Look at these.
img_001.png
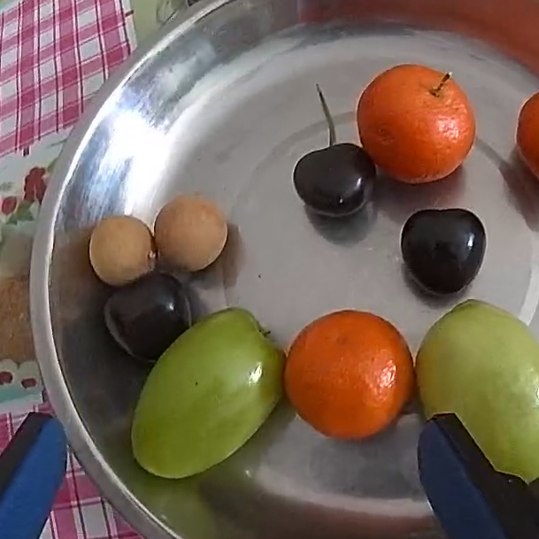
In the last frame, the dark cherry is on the left.
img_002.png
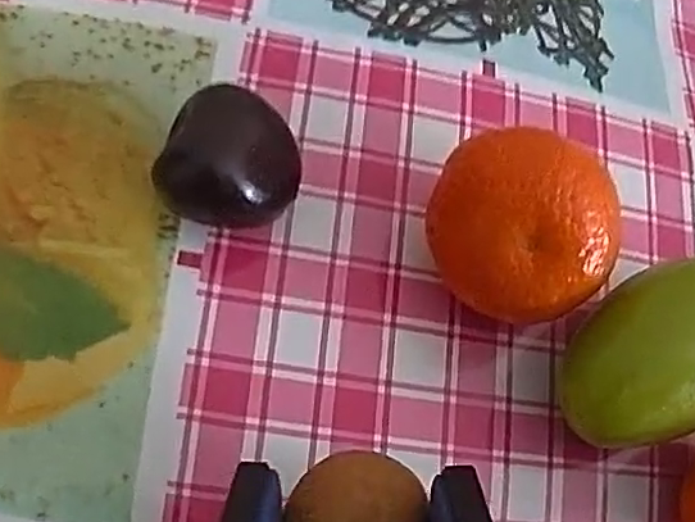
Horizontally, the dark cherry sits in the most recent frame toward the left.
